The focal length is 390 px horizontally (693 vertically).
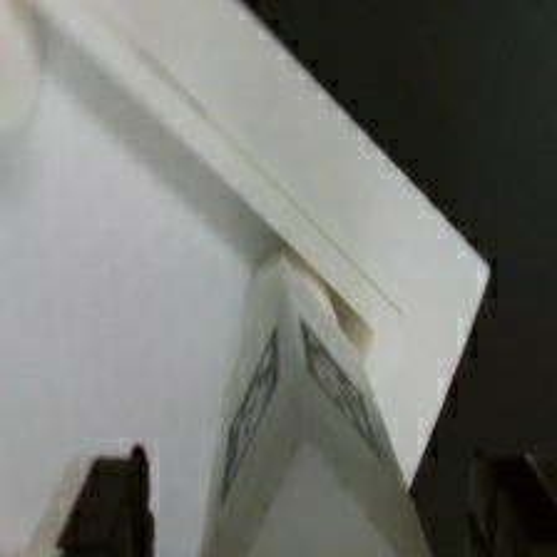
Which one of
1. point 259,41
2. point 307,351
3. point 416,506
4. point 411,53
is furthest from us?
point 416,506

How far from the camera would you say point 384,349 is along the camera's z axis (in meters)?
0.12

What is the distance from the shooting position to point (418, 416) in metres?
0.13

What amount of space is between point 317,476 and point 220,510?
0.03m

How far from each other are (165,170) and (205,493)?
0.07 m

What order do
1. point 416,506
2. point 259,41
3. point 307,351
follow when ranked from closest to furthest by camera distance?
point 307,351 < point 259,41 < point 416,506

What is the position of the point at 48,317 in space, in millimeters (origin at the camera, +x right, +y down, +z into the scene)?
(-87, 9, 146)

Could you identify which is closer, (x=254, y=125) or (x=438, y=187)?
(x=254, y=125)

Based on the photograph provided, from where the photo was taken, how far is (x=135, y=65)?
0.11 metres

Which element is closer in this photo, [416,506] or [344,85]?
[344,85]

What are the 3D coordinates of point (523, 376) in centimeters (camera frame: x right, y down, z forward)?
(9.7, 2.3, 15.8)

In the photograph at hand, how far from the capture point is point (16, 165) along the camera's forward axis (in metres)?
0.14

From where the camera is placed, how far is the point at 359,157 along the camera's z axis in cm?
11.7

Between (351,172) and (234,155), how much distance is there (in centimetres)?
3.5

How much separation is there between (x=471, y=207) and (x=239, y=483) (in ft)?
0.38

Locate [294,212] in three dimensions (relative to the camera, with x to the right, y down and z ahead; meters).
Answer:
(0.004, -0.010, 0.118)

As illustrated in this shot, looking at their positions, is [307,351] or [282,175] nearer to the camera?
[307,351]

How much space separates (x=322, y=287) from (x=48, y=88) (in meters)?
0.10

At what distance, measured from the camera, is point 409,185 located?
0.390 feet

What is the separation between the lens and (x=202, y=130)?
0.11m

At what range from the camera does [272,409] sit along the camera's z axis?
0.07m

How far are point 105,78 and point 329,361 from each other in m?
0.10

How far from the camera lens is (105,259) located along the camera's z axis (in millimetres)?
145
